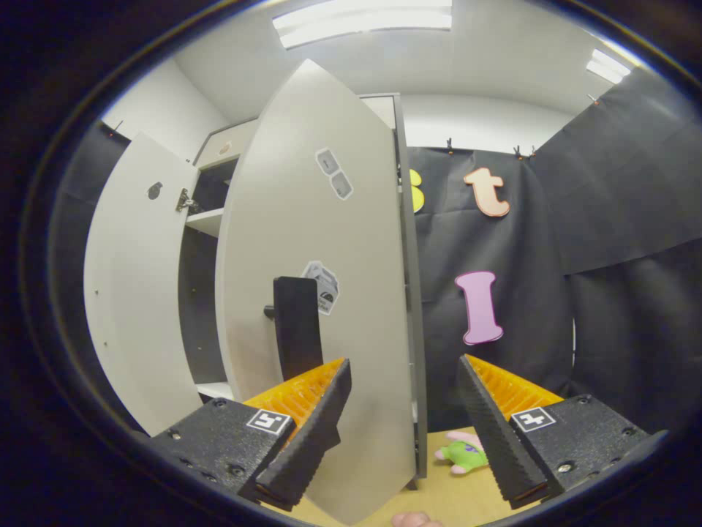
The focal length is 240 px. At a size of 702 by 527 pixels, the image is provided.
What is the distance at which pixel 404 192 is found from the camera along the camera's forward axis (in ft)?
1.182

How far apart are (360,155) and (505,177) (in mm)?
961

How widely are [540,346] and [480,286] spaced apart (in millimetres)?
425

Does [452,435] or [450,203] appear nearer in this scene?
[452,435]

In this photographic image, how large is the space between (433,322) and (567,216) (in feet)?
2.579

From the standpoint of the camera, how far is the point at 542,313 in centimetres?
68.8

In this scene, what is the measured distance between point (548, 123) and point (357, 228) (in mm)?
1831

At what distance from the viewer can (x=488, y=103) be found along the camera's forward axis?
1.039 meters

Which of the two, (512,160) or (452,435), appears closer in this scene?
(452,435)

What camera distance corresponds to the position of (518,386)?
0.255 ft

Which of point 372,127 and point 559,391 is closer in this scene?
point 372,127

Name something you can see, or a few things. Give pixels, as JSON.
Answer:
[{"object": "plush toy", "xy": [463, 453]}]

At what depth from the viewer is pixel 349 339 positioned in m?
0.242

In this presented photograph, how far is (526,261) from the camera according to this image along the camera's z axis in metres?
0.750

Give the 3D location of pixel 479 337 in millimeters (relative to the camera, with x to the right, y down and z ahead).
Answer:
(448, 302, 705)

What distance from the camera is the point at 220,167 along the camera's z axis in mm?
509

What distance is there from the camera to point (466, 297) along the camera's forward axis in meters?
0.747

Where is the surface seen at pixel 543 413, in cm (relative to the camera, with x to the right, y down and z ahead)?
(7.1, 6.9, 4.9)
